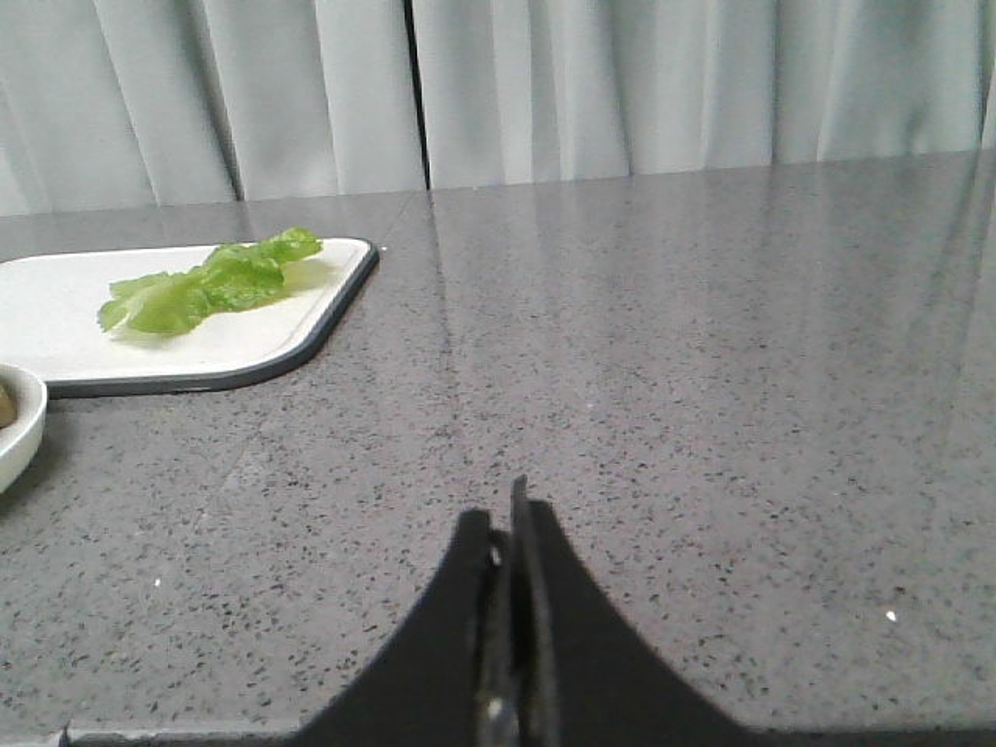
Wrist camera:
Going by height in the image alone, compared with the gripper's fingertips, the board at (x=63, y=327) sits higher.
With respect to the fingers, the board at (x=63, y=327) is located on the left.
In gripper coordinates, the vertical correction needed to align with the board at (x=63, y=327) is 8 centimetres down.
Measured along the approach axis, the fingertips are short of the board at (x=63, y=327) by 34 centimetres.
